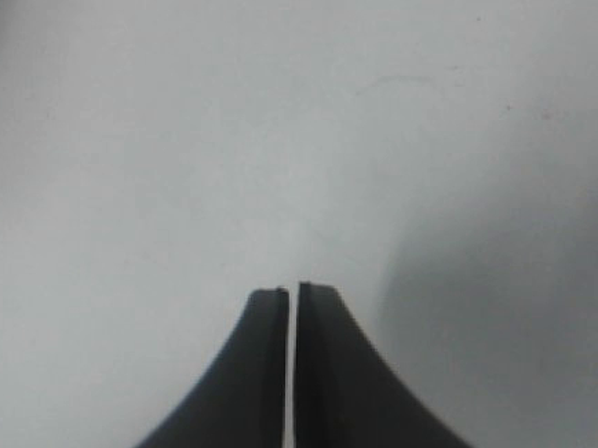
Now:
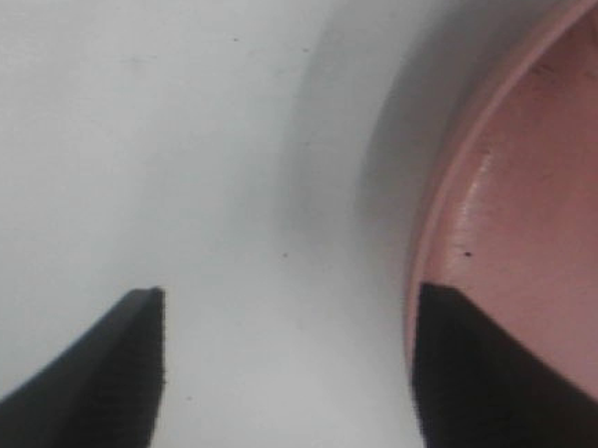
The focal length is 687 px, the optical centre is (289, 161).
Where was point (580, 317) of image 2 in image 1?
out of view
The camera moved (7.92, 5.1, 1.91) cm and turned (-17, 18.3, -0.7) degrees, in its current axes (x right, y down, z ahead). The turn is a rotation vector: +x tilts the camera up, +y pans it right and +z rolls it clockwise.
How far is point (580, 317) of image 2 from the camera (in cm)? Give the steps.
Same point in image 1: out of view, so can't triangulate
Estimated depth ≈ 19.2 cm
